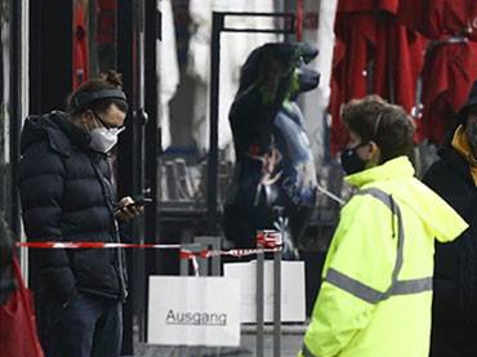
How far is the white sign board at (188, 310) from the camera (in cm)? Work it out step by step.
Endpoints: (147, 310), (241, 310)
True span: about 32.9 cm
Span in pixels = 241 - 147 = 94 px
Focal length: about 4870 px
Depth = focal length * true span / span in pixels = 4870 * 32.9 / 94 = 1704.5 cm
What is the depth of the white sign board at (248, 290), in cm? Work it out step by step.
Endpoints: (223, 275), (304, 275)
True span: about 32.5 cm
Span in pixels = 304 - 223 = 81 px
Depth = focal length * true span / span in pixels = 4870 * 32.5 / 81 = 1954.0 cm
